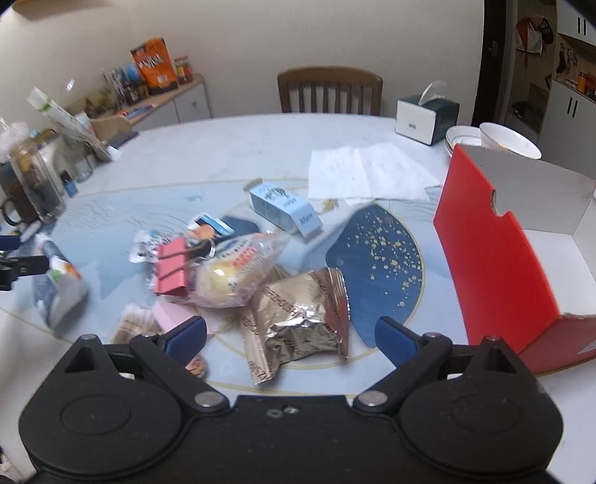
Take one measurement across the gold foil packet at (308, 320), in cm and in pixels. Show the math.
Real span: about 8.9 cm
Opposite edges: (243, 339), (349, 309)
Apparent span = sqrt((349 - 243)^2 + (339 - 309)^2) = 110 px
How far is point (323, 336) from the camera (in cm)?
19.3
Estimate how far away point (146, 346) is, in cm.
7.5
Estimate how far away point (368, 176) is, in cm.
38.1
